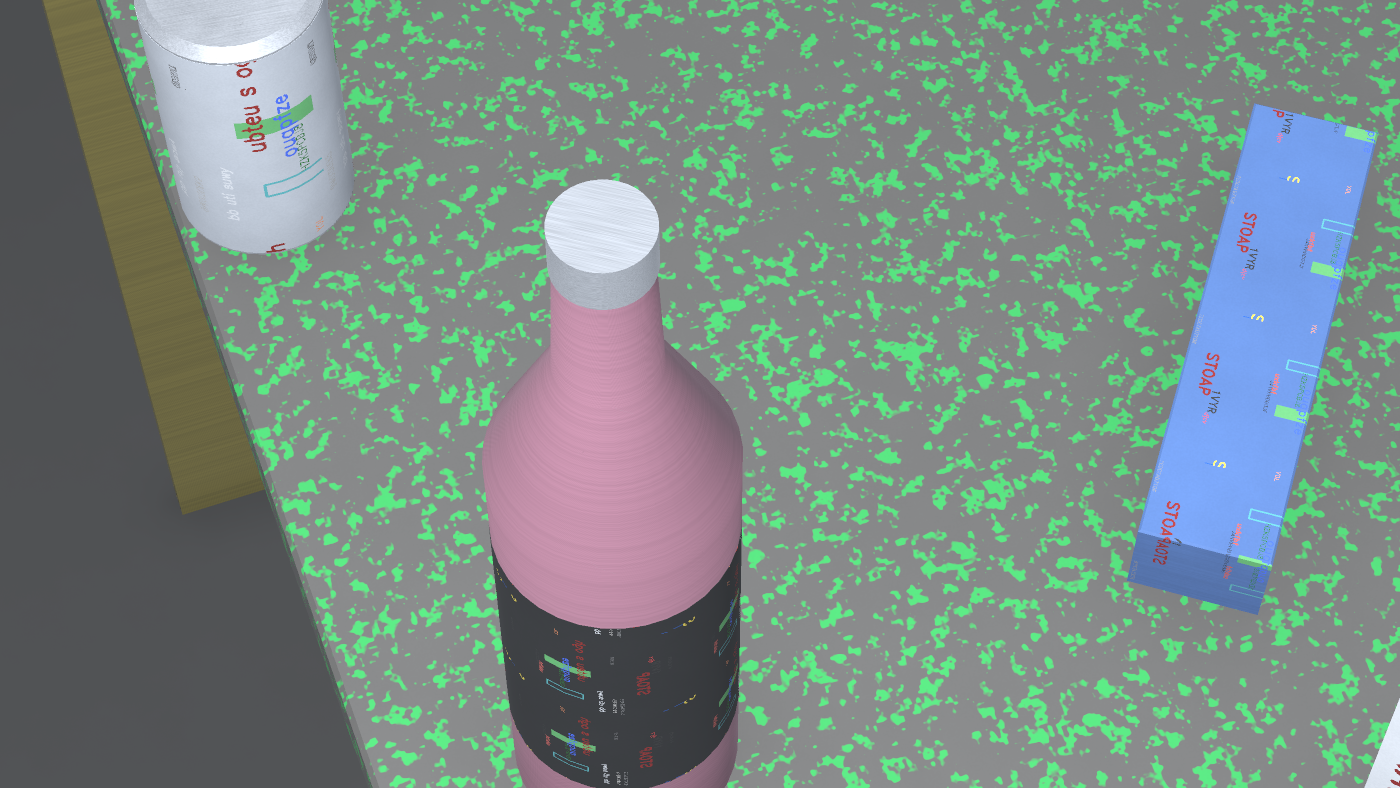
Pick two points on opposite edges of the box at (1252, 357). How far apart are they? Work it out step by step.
True size ~ 4.6 cm
Edges: (1190, 342), (1318, 374)
Apparent size = sqrt((1318 - 1190)**2 + (374 - 342)**2) = 132 px
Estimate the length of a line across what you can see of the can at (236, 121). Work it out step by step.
True size ~ 6.4 cm
Edges: (164, 133), (343, 105)
Apparent size = sqrt((343 - 164)**2 + (133 - 105)**2) = 181 px
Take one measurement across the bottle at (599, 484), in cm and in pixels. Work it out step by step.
True size ~ 7.4 cm
Edges: (484, 484), (741, 484)
Apparent size = 741 - 484 = 257 px
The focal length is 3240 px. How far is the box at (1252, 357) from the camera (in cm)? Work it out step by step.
Distance = focal length * true size / apparent size = 3240 * 4.6 / 132 = 112.9 cm
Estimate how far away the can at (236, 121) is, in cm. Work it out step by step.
Distance = focal length * true size / apparent size = 3240 * 6.4 / 181 = 114.6 cm
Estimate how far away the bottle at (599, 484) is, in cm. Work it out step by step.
Distance = focal length * true size / apparent size = 3240 * 7.4 / 257 = 93.3 cm
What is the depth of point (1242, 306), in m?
1.152
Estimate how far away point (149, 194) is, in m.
1.807
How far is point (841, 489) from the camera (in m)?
1.153
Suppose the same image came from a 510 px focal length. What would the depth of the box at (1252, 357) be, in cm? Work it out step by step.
Distance = focal length * true size / apparent size = 510 * 4.6 / 132 = 17.8 cm
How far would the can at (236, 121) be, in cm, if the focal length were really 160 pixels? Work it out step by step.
Distance = focal length * true size / apparent size = 160 * 6.4 / 181 = 5.7 cm
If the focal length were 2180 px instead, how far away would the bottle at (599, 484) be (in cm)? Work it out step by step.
Distance = focal length * true size / apparent size = 2180 * 7.4 / 257 = 62.8 cm
